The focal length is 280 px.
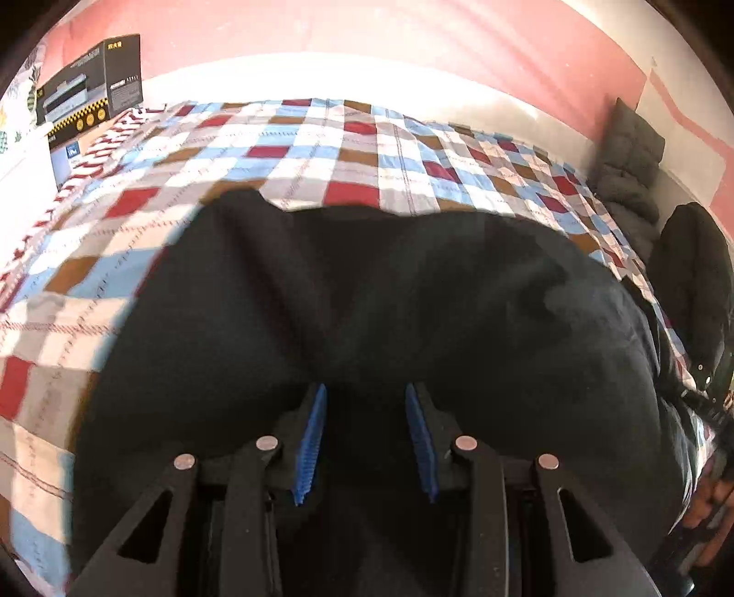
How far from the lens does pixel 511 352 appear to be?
14.1 cm

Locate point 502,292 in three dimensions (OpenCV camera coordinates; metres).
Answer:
(0.084, -0.014, 0.156)

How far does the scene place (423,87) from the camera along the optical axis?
575 millimetres

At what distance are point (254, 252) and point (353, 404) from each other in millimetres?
102

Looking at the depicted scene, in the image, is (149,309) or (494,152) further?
(494,152)

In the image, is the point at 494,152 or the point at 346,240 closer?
the point at 346,240

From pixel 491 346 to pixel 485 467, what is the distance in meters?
0.092

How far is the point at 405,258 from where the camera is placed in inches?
6.47

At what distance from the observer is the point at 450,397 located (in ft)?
0.443

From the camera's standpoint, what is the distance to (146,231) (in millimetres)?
244

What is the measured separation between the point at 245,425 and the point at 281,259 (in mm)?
92

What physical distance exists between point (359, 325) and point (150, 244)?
0.257 meters

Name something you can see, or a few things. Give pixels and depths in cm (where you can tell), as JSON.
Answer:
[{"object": "checked bedspread", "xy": [320, 146], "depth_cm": 44.1}, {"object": "black box", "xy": [92, 82]}]

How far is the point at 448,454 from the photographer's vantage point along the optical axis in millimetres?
73

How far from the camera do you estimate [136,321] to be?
0.116 meters

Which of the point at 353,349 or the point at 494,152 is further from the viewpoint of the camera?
the point at 494,152

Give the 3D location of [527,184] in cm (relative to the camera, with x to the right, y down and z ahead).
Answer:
(40.7, -32.5, 55.7)

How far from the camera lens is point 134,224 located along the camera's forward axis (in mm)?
247
